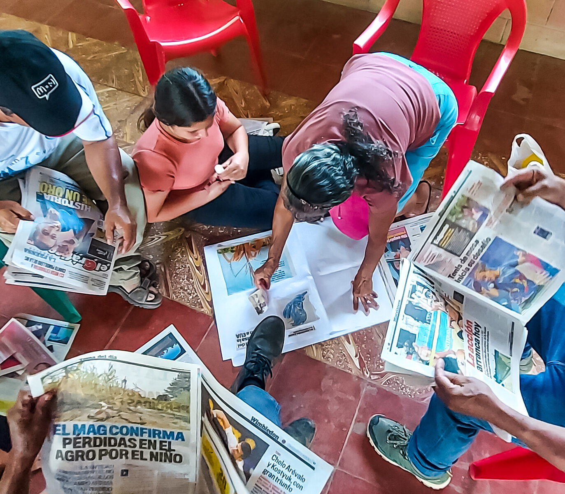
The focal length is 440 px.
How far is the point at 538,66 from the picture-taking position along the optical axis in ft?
5.55

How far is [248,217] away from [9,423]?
2.56ft

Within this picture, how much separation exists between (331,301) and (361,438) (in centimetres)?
35

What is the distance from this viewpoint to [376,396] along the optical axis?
44.2 inches

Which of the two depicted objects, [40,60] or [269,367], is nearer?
[40,60]

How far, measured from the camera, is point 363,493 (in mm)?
1018

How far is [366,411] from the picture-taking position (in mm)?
1106

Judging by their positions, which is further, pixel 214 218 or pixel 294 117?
pixel 294 117

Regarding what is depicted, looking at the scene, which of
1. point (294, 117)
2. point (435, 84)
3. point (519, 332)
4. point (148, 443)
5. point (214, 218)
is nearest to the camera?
point (148, 443)

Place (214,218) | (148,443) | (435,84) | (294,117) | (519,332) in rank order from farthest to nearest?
(294,117)
(214,218)
(435,84)
(519,332)
(148,443)

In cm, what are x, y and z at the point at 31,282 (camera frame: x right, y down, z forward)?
(-53, 8, 93)

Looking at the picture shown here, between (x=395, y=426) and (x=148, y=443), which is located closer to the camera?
(x=148, y=443)

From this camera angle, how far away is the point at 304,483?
2.67 feet

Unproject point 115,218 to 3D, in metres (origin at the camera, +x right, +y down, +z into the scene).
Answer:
(-0.38, -0.07, 1.01)

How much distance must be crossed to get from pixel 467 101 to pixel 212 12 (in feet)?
2.86

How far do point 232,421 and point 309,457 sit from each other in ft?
0.56

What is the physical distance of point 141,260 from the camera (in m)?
1.21

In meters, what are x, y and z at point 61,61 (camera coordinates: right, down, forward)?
(-0.41, -0.34, 0.80)

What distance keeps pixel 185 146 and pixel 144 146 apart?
105 millimetres

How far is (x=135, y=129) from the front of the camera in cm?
159

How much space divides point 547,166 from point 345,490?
2.68 ft

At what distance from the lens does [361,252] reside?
1.27 m

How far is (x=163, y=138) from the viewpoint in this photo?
0.94 m
